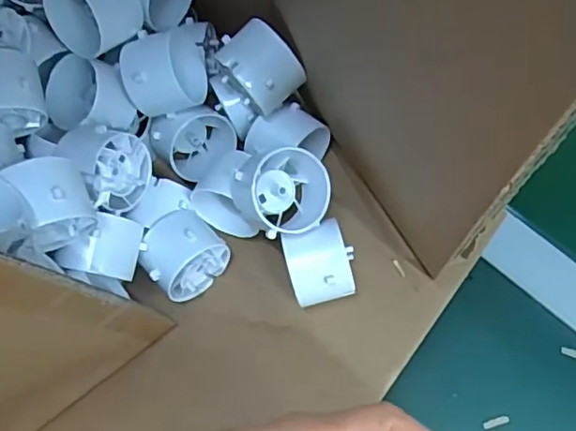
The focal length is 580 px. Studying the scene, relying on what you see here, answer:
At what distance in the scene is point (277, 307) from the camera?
15.10 inches

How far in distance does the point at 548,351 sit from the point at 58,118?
0.366 metres

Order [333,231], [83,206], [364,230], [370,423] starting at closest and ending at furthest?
[370,423] < [83,206] < [333,231] < [364,230]

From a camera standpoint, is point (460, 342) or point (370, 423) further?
point (460, 342)

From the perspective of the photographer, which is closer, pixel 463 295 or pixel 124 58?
pixel 124 58

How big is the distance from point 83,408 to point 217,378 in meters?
0.089

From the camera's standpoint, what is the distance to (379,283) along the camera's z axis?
1.231 ft

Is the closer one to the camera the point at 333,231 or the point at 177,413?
the point at 333,231

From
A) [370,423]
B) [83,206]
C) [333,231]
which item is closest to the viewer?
[370,423]

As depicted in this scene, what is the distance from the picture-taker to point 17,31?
34.1 cm

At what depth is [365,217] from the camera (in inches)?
15.35

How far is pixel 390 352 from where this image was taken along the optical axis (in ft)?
1.192

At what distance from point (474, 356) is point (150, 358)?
22.2 centimetres

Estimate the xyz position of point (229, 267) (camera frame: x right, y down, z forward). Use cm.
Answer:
(-4.0, 3.5, 39.2)

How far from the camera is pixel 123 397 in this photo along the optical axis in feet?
1.281

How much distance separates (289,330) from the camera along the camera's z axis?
15.05 inches

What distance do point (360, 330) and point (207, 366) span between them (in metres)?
0.110

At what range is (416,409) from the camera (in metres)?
0.393

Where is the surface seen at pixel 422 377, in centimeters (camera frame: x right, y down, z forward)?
(9.2, 11.0, 39.7)

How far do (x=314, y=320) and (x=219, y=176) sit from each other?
0.363ft

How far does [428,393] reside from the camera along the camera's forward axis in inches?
15.59

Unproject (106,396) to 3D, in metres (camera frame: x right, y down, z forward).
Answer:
(-0.121, 0.121, 0.387)

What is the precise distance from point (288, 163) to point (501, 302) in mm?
181
